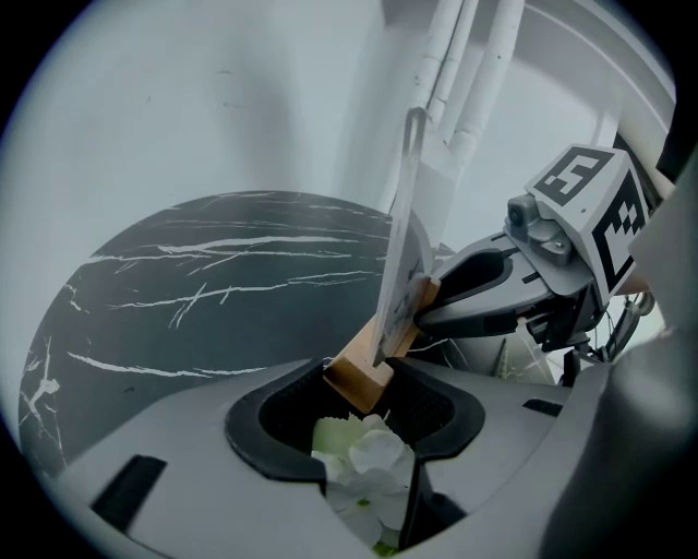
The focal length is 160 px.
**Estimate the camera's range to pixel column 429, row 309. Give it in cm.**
12.8 centimeters

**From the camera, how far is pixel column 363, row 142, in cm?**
56.7 centimeters

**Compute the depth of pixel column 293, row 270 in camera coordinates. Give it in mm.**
185 millimeters

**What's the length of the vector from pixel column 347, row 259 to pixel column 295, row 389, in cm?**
17.3 centimeters

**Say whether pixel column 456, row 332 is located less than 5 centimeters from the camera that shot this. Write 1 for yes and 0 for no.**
0

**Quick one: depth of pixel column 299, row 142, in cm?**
42.3 centimeters

